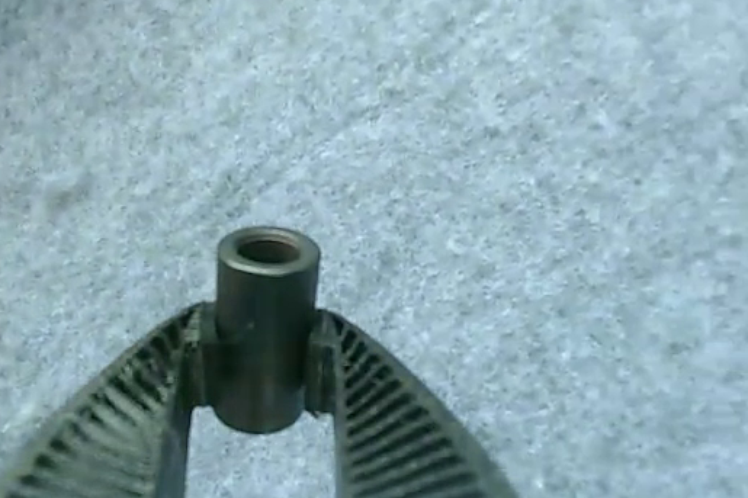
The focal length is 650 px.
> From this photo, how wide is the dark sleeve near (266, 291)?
0.016 m
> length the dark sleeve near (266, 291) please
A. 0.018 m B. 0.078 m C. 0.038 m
C
